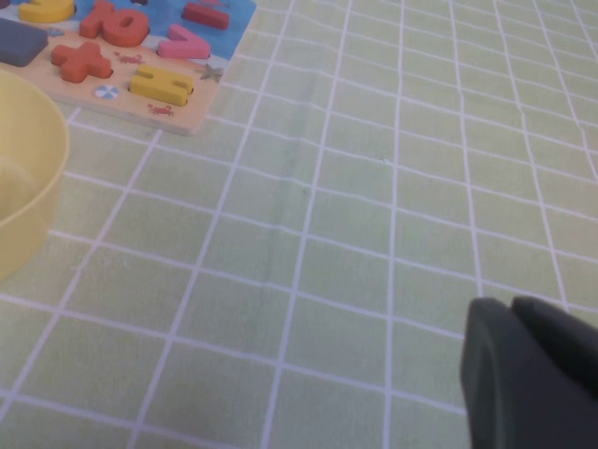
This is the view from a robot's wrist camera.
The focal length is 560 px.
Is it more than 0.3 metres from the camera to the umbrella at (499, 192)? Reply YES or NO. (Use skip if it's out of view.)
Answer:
skip
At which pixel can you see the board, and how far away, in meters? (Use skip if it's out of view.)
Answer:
(186, 117), 0.357 metres
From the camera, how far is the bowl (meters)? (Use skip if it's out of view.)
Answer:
around 0.300 metres
